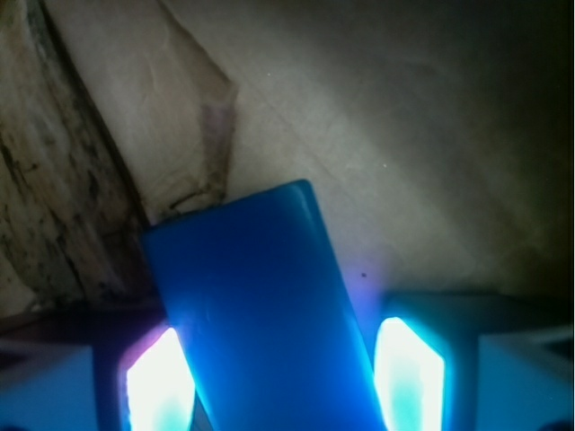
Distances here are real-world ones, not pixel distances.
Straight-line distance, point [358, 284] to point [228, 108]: 48 millimetres.
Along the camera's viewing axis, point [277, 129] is 62 millimetres out.
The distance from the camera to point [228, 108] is 62 millimetres.
